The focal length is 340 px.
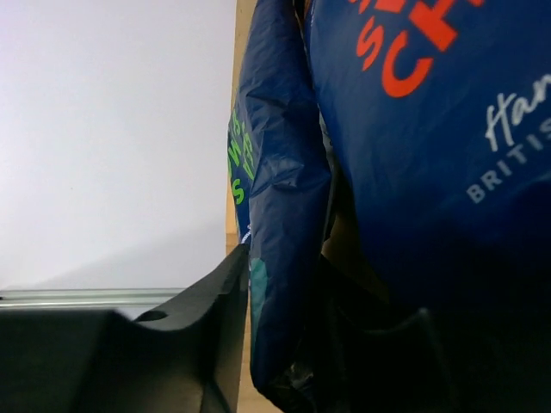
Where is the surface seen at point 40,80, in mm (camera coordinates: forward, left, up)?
(451, 322, 176)

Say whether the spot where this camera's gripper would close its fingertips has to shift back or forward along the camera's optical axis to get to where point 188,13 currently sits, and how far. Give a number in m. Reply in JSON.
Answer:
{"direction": "forward", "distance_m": 0.286}

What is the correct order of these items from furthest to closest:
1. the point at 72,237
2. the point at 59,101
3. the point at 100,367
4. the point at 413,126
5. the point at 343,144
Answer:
the point at 72,237 > the point at 59,101 > the point at 343,144 > the point at 413,126 > the point at 100,367

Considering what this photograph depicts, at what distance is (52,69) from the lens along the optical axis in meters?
0.447

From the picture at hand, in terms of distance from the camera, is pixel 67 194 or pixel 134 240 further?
pixel 134 240

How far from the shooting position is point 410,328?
3.6 cm

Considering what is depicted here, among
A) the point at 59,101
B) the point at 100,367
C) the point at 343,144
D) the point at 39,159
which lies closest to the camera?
the point at 100,367

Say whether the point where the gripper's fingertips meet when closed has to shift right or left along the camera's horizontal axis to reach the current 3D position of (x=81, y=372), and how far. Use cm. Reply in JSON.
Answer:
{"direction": "left", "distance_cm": 1.6}

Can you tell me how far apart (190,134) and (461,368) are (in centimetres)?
52.6

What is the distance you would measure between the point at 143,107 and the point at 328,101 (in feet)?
1.499

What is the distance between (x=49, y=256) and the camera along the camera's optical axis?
0.635m

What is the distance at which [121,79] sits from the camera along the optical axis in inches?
18.19

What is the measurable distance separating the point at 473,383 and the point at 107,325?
0.035 meters

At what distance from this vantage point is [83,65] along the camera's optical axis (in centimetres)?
44.9

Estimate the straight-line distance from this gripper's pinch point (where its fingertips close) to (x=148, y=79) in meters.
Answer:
0.417

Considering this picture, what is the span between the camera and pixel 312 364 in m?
0.099

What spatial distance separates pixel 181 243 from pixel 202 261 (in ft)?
0.238

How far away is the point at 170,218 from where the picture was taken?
0.603 meters

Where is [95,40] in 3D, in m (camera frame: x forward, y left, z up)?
(0.438, 0.241, 0.223)

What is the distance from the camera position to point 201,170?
0.552m

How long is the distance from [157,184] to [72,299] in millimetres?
374

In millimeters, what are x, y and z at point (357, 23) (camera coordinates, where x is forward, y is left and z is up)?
(79, -19, 44)

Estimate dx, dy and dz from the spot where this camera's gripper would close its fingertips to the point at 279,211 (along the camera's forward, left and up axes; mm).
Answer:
(-59, -2, 19)

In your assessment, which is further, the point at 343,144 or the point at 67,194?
the point at 67,194

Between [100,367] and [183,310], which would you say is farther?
[183,310]

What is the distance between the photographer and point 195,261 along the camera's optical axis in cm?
70.0

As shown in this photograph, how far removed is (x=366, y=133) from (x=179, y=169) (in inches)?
19.79
